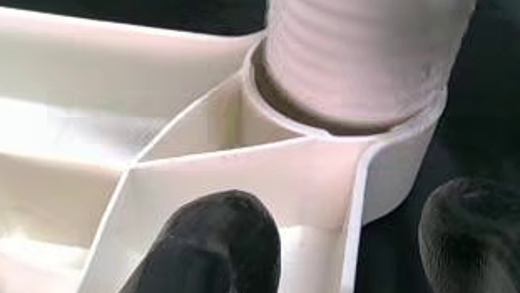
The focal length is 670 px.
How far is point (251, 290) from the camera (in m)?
0.083
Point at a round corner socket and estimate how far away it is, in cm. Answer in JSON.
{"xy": [32, 208], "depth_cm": 16.6}
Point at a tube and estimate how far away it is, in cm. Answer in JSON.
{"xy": [372, 12], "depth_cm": 13.8}
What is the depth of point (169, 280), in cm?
7.1
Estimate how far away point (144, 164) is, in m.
0.159
